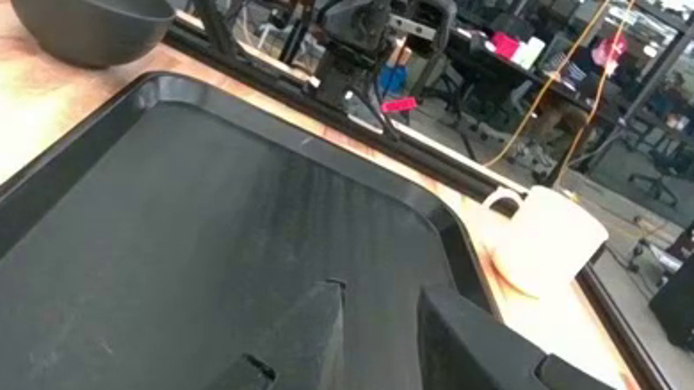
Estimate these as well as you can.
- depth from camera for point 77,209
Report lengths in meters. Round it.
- Estimated at 0.36 m.
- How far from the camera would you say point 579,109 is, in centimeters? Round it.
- Estimated at 377 cm.
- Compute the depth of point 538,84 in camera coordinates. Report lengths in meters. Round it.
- Somewhere near 3.80 m.
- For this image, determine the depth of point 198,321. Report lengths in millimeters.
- 327 mm.
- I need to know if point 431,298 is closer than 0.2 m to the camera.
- yes
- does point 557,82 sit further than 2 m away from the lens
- yes
